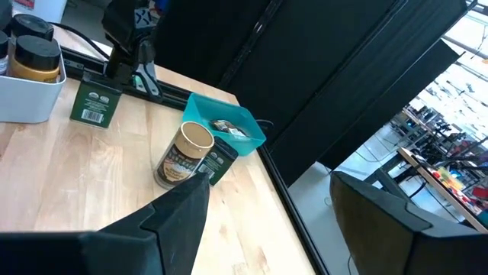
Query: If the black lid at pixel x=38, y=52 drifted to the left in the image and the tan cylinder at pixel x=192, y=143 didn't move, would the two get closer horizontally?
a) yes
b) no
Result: b
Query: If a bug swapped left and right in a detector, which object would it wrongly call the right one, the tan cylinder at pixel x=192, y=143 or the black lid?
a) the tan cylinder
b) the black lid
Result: b
